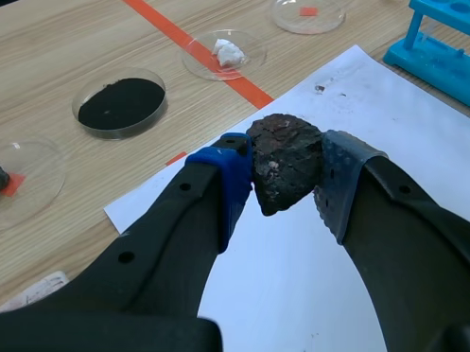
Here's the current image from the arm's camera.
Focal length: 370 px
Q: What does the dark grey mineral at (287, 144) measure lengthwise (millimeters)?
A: That's around 36 millimeters.
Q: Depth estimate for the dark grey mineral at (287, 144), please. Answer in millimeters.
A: The camera is 139 millimeters from the dark grey mineral at (287, 144).
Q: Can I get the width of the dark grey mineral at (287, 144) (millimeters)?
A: Around 26 millimeters, I'd say.
